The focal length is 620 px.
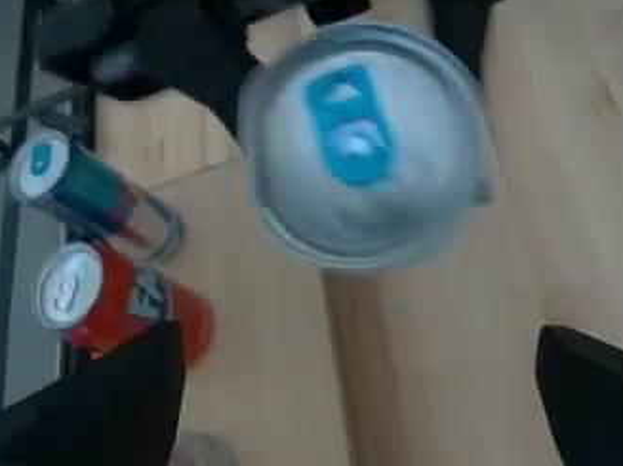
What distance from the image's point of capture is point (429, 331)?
44.8 cm

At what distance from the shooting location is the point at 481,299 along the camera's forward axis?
1.453 ft

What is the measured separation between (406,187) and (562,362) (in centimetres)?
4.5

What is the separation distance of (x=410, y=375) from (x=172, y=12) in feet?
1.071

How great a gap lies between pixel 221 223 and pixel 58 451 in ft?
1.457

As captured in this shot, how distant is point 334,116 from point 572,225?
35.9 centimetres

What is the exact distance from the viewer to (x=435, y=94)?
4.97 inches

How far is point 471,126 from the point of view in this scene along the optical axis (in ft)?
0.409

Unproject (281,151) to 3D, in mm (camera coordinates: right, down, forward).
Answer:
(-6, -17, 133)

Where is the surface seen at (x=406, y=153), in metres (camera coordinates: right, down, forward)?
(0.019, -0.016, 0.125)

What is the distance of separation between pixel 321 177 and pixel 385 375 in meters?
0.343

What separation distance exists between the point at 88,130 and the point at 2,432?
0.645 metres

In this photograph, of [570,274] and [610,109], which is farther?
[610,109]

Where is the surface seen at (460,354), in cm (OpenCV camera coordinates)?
(10.5, 8.7, 43.3)

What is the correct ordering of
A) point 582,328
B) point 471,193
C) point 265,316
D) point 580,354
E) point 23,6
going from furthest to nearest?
point 23,6 → point 265,316 → point 582,328 → point 471,193 → point 580,354

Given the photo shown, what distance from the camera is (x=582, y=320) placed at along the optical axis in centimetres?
41.0

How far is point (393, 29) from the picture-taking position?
4.99 inches

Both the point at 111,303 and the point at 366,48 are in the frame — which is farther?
the point at 111,303

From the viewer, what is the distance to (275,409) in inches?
16.60

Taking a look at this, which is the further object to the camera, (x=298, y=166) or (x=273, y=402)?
(x=273, y=402)

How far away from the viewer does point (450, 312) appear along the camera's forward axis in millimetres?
448

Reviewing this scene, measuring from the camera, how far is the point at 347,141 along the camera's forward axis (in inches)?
4.95

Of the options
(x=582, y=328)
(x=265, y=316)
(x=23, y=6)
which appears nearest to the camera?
(x=582, y=328)
